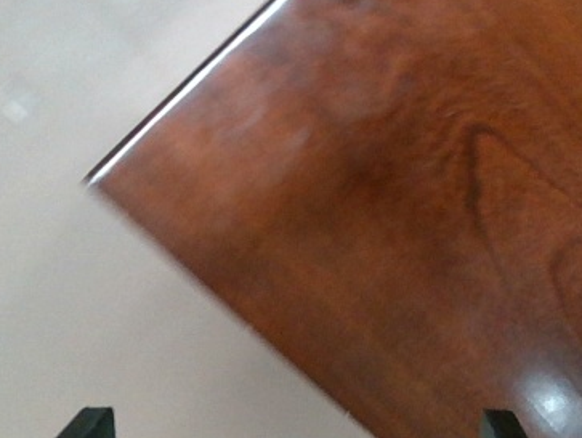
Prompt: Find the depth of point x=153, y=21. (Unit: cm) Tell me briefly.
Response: Seen from the camera, point x=153, y=21 lies at a depth of 48.1 centimetres.

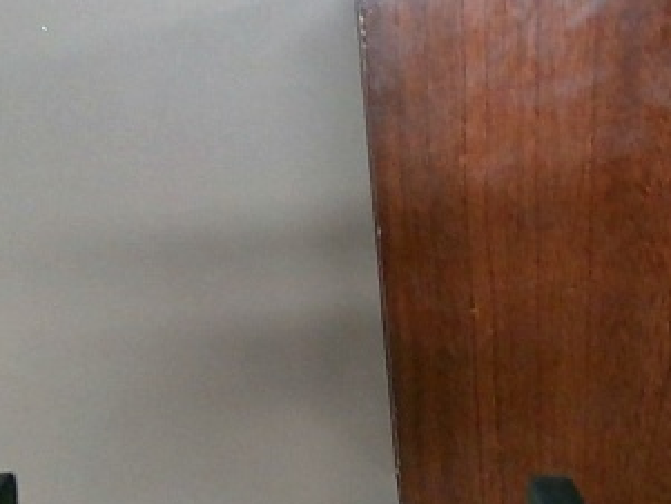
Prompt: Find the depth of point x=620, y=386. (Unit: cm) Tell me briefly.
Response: Seen from the camera, point x=620, y=386 lies at a depth of 38.0 centimetres.

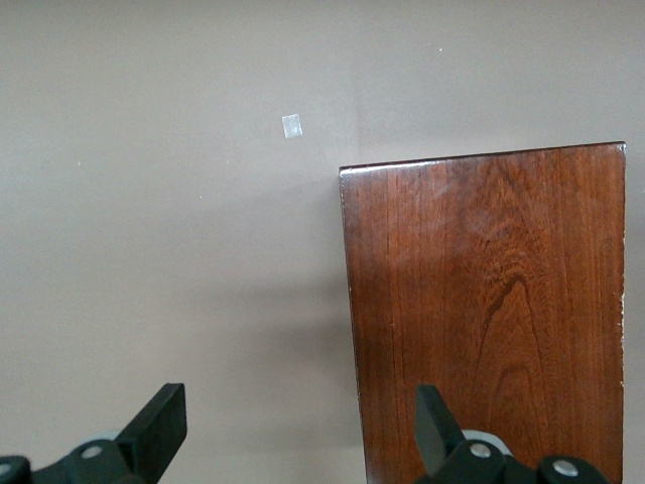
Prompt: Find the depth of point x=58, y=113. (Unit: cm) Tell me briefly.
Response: Seen from the camera, point x=58, y=113 lies at a depth of 55.4 centimetres.

